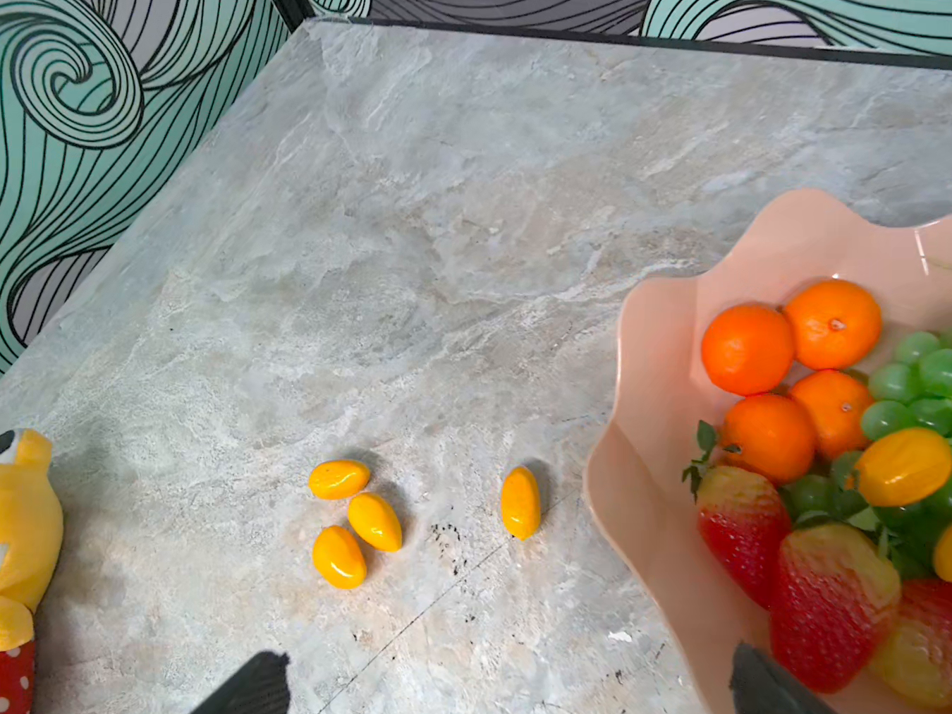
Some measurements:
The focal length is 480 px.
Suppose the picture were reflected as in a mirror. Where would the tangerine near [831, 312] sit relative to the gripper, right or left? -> left
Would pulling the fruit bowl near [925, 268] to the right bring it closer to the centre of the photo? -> no
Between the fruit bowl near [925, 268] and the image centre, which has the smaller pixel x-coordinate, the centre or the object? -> the centre
